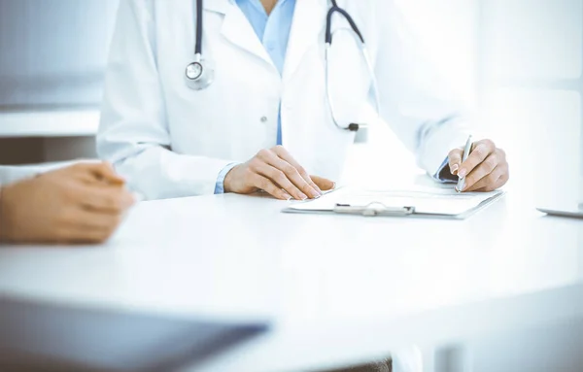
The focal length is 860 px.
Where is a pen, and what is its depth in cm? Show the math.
Position in the image: (462, 160)
Opposite edges: (459, 191), (470, 135)
Span in the image = √((470 - 459)² + (191 - 135)²) = 57 px
True span ≈ 7.8 cm
Depth = focal length · true span / span in the image = 860 · 7.8 / 57 = 117.7 cm
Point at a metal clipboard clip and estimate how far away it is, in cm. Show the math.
Position in the image: (374, 210)
Opposite edges: (334, 208), (414, 211)
Span in the image = √((414 - 334)² + (211 - 208)²) = 80 px
True span ≈ 9.2 cm
Depth = focal length · true span / span in the image = 860 · 9.2 / 80 = 98.9 cm
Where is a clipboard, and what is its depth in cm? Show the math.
Position in the image: (398, 203)
Opposite edges: (282, 211), (503, 193)
Span in the image = √((503 - 282)² + (211 - 193)²) = 222 px
True span ≈ 27.3 cm
Depth = focal length · true span / span in the image = 860 · 27.3 / 222 = 105.8 cm
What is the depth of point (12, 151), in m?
1.748
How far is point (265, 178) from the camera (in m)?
1.155
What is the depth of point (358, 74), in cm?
153.6
